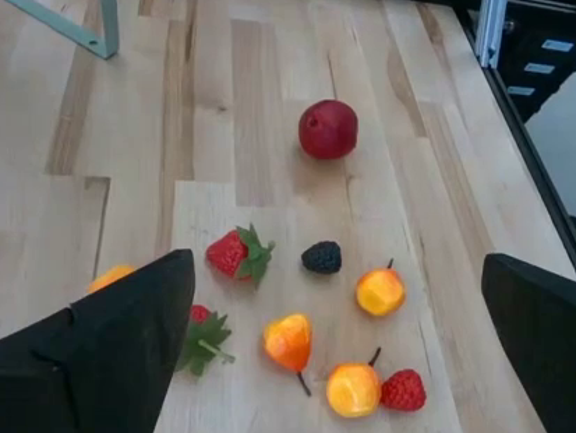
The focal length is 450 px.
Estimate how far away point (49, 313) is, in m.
0.257
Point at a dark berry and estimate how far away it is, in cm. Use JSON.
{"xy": [321, 257], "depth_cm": 30.0}
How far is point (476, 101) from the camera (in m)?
0.460
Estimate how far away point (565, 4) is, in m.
0.599
